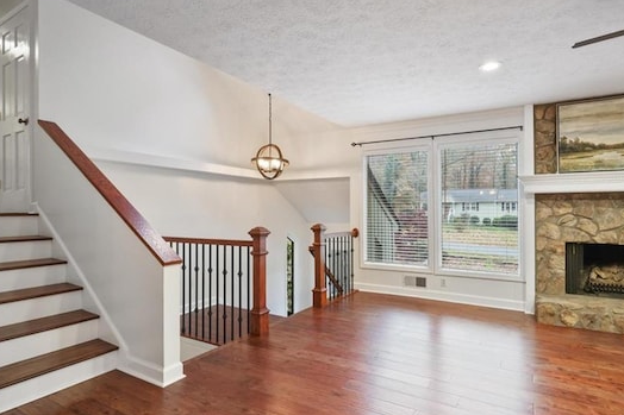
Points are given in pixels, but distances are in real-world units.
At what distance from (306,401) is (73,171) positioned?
8.58 ft

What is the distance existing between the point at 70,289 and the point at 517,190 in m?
4.78

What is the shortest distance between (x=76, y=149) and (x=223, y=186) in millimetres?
2915

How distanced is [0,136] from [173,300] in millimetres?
3092

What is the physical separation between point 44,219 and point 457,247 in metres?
4.65

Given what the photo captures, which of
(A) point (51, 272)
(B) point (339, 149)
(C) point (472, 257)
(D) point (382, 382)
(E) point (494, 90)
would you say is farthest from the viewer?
(B) point (339, 149)

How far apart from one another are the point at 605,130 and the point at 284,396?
4.32m

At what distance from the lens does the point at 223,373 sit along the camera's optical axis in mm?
2685

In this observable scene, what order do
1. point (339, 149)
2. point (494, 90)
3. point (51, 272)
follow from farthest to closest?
point (339, 149) > point (494, 90) > point (51, 272)

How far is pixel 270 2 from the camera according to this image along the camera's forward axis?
83.5 inches

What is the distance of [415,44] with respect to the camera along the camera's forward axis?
2.63 m

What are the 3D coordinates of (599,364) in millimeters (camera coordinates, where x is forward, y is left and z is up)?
(2739, -2326, -1268)

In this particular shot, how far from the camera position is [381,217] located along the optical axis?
5.23 meters

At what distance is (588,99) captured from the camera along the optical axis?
3.85 meters

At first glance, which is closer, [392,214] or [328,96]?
[328,96]

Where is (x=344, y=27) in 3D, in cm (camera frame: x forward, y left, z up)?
(240, -23, 124)

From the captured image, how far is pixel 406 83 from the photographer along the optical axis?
345cm

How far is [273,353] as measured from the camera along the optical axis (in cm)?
305

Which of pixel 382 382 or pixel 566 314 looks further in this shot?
pixel 566 314

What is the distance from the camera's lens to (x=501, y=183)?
437cm

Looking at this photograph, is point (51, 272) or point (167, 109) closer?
point (51, 272)

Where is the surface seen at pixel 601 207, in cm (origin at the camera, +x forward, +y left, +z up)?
(383, -329, 0)

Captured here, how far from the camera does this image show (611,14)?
85.3 inches
